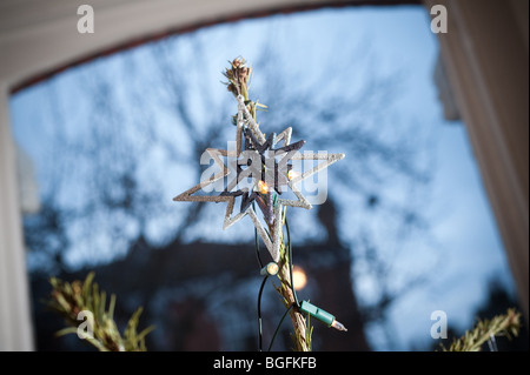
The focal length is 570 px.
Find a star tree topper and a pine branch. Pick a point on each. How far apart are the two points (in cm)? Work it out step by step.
Star tree topper: at (260, 176), depth ~ 37.1 cm
Pine branch: at (98, 314), depth ~ 40.7 cm
Offset across the image ~ 15.2 cm
Depth offset = 40.7 - 37.1 = 3.6 cm
Straight-line distance = sqrt(offset across the image**2 + depth offset**2) = sqrt(15.2**2 + 3.6**2) = 15.6 cm
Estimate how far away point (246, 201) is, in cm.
37.2
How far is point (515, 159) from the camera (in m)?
0.586
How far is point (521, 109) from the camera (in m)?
0.595
